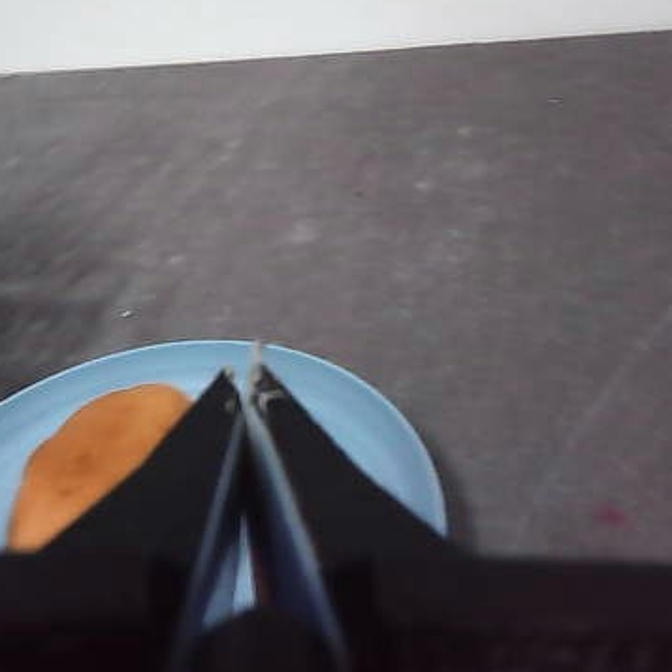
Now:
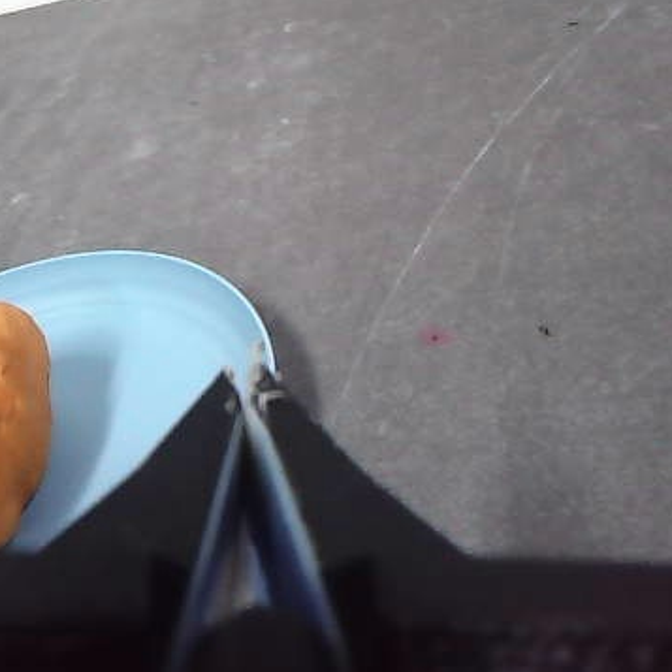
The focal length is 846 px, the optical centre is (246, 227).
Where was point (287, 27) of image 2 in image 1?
[462, 131]
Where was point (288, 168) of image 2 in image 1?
[456, 286]
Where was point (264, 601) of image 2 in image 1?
on the gripper
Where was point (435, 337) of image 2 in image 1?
[612, 517]
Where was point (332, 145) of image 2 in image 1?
[504, 270]
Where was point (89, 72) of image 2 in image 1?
[255, 141]
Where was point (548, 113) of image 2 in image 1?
out of view
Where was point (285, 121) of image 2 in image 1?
[454, 233]
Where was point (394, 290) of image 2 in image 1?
[567, 451]
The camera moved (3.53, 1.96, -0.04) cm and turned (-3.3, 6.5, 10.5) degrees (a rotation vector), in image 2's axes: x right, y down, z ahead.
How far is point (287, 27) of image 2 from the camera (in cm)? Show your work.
Same point in image 1: (462, 131)
Lens distortion: small
With the camera's turn undone = (462, 131) rotated by (3.3, -6.5, -10.5) degrees = (339, 55)
Parallax in x = 339 - 287 = 52 px
Pixels from centre = 339 - 246 = 93 px
Depth = (focal length * move right - pixels from centre * move ahead) / parallax = (846 * 3.53 - 93 * (-0.04)) / 52 = (2986.38 - (-3.72)) / 52 = 2990.1 / 52 = 57.5 cm
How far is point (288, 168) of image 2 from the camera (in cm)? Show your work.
Same point in image 1: (456, 286)
Lens distortion: small
With the camera's turn undone = (456, 286) rotated by (3.3, -6.5, -10.5) degrees = (359, 207)
Parallax in x = 359 - 288 = 71 px
Pixels from centre = 359 - 246 = 113 px
Depth = (focal length * move right - pixels from centre * move ahead) / parallax = (846 * 3.53 - 113 * (-0.04)) / 71 = (2986.38 - (-4.52)) / 71 = 2990.9 / 71 = 42.1 cm
